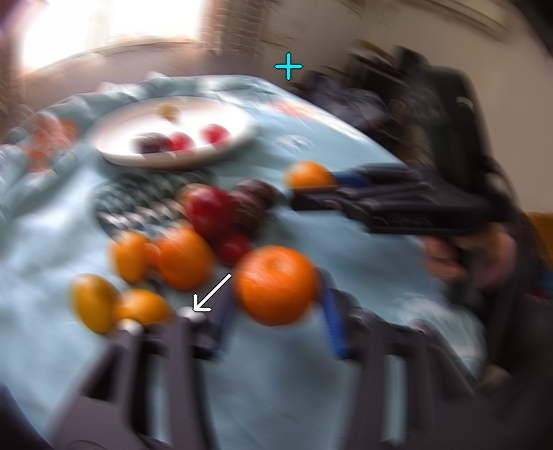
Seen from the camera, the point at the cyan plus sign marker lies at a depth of 113.7 centimeters.
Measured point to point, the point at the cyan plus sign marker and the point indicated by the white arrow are 149.3 centimeters apart.
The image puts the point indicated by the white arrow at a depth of 7.6 centimeters.
